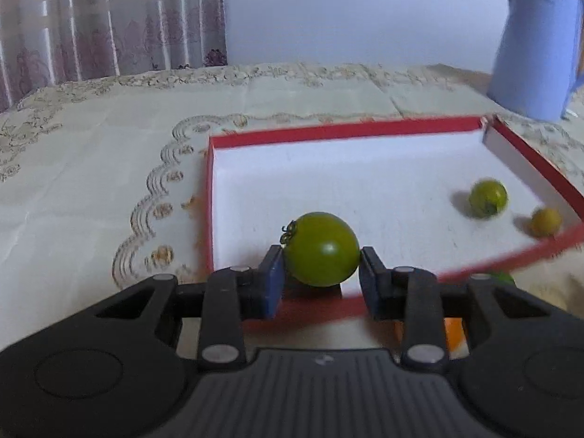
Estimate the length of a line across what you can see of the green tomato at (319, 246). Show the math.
Real span ≈ 3.3 cm
Endpoints: (313, 212), (328, 286)
Apparent span = √((328 - 313)² + (286 - 212)²) = 76 px
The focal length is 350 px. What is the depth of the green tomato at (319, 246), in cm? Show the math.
Depth = focal length · real span / apparent span = 350 · 3.3 / 76 = 15.2 cm
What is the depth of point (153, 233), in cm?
24.7
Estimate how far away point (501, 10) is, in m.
0.943
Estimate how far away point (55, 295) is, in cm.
18.0
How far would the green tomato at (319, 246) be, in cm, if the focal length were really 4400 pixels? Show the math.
Depth = focal length · real span / apparent span = 4400 · 3.3 / 76 = 191.1 cm
